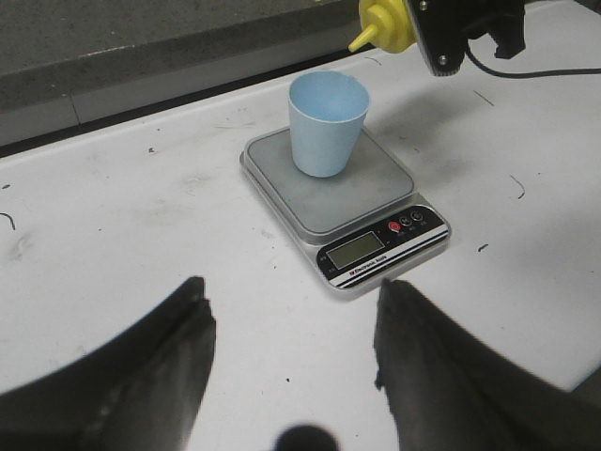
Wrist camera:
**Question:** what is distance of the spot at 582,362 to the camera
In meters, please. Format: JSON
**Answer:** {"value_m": 0.394}

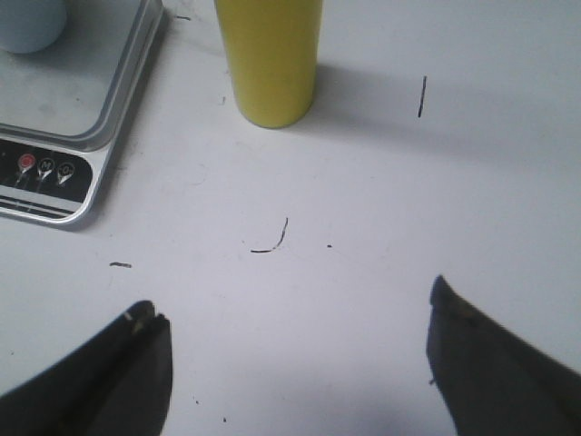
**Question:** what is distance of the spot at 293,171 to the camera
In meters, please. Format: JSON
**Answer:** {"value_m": 0.340}

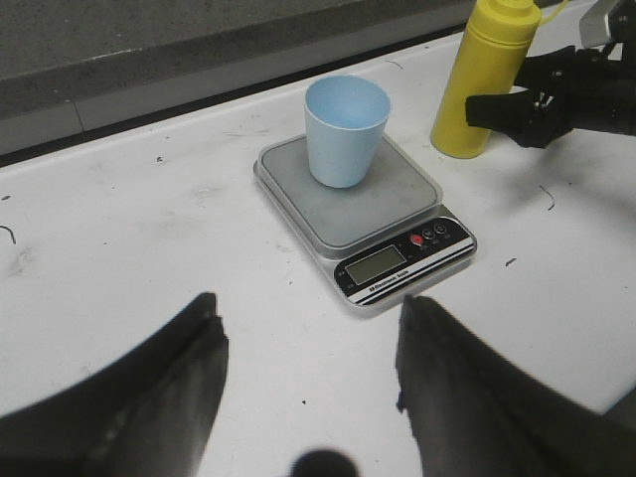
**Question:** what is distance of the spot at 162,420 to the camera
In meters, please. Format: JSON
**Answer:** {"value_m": 0.080}

